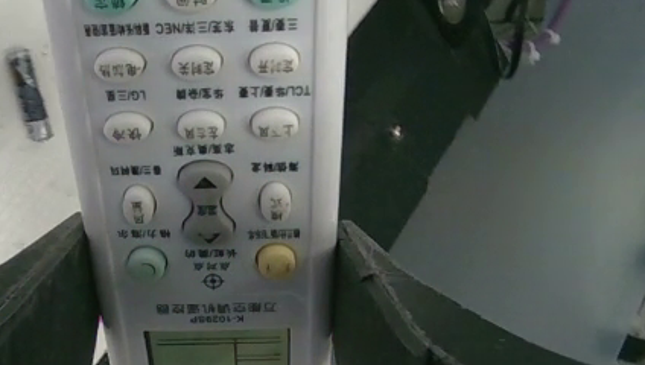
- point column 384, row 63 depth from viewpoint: 450 millimetres
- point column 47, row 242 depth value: 118 millimetres
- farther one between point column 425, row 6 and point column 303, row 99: point column 425, row 6
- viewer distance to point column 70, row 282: 112 millimetres
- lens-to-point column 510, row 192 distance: 571 millimetres
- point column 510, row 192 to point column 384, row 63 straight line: 188 millimetres
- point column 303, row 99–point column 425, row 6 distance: 385 millimetres
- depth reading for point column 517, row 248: 590 millimetres
